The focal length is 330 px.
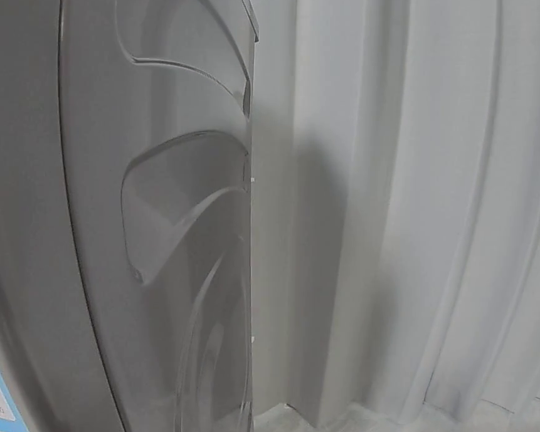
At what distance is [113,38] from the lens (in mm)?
95

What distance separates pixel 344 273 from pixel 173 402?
1.639 ft

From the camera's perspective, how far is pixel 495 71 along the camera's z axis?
50.7 centimetres

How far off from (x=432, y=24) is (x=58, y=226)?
0.712 meters

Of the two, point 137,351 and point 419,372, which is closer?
point 137,351

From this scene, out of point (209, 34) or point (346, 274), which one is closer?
point (209, 34)

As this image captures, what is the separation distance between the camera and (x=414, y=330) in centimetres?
65.4

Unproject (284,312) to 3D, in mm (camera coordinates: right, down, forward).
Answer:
(31, 215, 710)

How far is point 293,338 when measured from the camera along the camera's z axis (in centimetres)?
71.8

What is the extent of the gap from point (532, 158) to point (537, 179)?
43mm

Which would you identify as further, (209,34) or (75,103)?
(209,34)

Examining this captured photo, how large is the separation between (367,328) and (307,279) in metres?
0.203

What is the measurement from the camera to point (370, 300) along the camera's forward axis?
688 mm

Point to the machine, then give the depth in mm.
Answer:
[64,217], 78 mm

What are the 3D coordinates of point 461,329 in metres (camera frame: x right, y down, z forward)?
(0.465, 0.259, 0.681)

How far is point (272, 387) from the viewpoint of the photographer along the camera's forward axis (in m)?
0.734

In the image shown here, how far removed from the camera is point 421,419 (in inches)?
28.19

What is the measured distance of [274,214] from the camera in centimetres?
64.5
